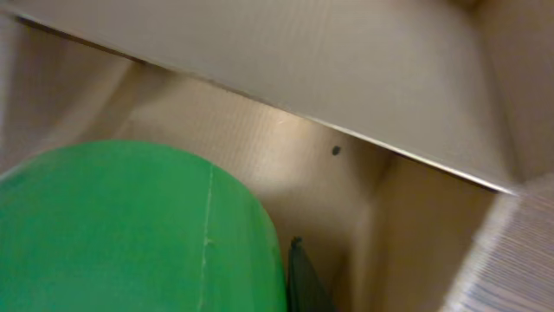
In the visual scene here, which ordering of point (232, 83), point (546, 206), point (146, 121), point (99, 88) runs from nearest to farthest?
point (232, 83) → point (99, 88) → point (146, 121) → point (546, 206)

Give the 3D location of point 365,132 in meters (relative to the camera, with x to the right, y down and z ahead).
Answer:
(0.032, -0.008, 0.100)

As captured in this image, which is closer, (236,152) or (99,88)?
(99,88)

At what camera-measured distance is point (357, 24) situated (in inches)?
5.31

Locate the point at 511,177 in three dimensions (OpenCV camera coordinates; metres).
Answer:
(0.090, 0.008, 0.106)

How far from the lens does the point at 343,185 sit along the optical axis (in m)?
0.204

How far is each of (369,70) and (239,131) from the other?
102 millimetres

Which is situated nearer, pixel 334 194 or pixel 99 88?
pixel 99 88

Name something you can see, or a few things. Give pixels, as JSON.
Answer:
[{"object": "green tape roll", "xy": [130, 234]}]

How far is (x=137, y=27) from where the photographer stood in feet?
0.324

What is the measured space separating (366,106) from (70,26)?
0.348 feet

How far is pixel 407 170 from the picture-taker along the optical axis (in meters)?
0.174

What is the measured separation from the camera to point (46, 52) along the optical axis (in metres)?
0.107

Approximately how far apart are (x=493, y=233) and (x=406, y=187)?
2.45 inches

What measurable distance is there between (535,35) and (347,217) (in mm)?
145

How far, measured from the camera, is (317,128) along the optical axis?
196mm

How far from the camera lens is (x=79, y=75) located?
5.08 inches

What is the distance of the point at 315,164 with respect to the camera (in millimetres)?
201
